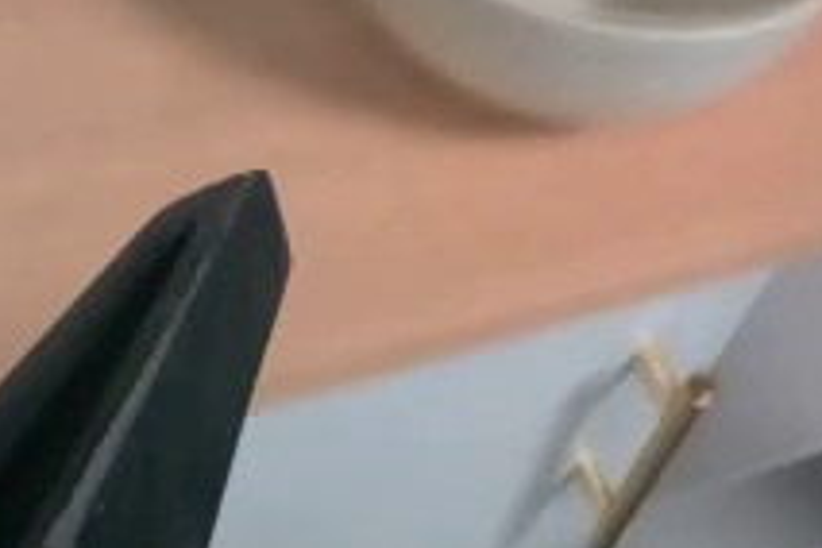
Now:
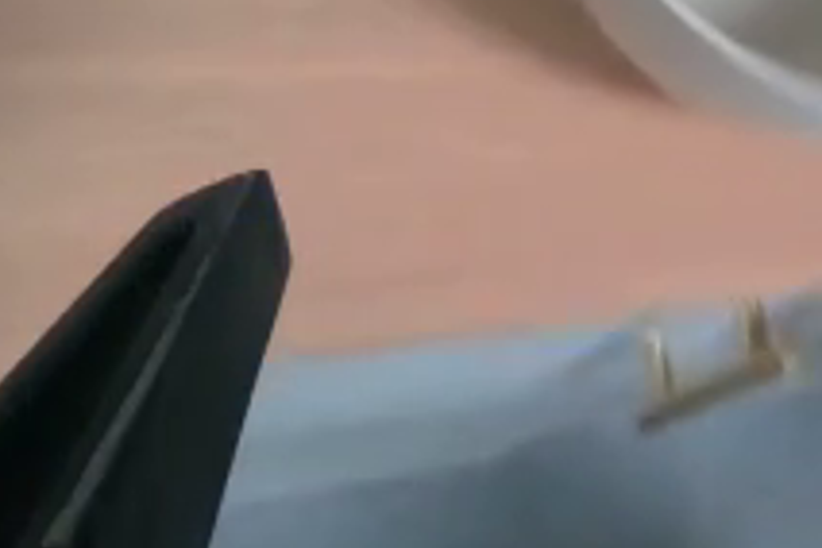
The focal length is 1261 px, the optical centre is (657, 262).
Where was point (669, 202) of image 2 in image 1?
[533, 212]
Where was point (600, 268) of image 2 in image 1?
[480, 274]
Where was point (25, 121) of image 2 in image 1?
out of view
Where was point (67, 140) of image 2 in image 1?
out of view
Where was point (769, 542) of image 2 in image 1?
out of view
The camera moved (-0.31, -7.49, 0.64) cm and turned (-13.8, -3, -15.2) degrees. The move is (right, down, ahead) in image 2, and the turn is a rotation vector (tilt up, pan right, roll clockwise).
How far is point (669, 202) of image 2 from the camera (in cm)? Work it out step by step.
In image 1: (533, 212)
Lens distortion: small
Corrected for the turn = (533, 212) rotated by (13.8, 3, 15.2) degrees = (654, -121)
Shift in y = -121 - 202 = -323 px
Pixels from centre = -121 - 262 = -383 px
Depth = (focal length * move down - pixels from centre * move ahead) / shift = (1261 * (-7.49) - (-383) * 0.64) / (-323) = (-9444.89 - (-245.12)) / (-323) = -9199.77 / (-323) = 28.5 cm
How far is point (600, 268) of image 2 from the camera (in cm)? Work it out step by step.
In image 1: (480, 274)
Lens distortion: small
Corrected for the turn = (480, 274) rotated by (13.8, 3, 15.2) degrees = (586, -71)
Shift in y = -71 - 268 = -339 px
Pixels from centre = -71 - 262 = -333 px
Depth = (focal length * move down - pixels from centre * move ahead) / shift = (1261 * (-7.49) - (-333) * 0.64) / (-339) = (-9444.89 - (-213.12)) / (-339) = -9231.77 / (-339) = 27.2 cm
